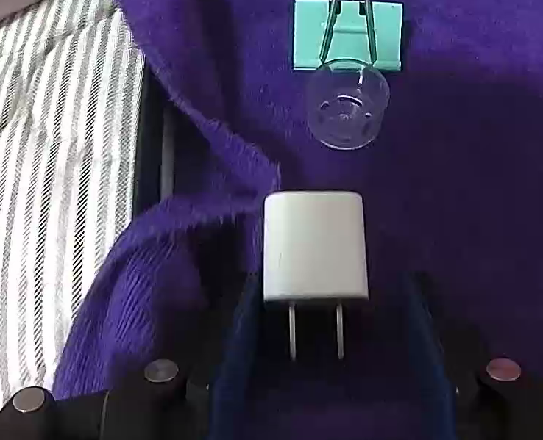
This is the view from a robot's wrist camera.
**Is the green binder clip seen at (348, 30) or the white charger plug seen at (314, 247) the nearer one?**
the white charger plug

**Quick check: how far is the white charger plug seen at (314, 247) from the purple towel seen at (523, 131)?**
~4.0 inches

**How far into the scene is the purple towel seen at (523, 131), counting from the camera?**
~6.0 inches

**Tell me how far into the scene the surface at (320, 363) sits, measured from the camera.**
~5.0 inches

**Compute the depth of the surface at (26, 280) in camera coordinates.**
~5.8 inches

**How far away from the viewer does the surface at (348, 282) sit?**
~4.4 inches

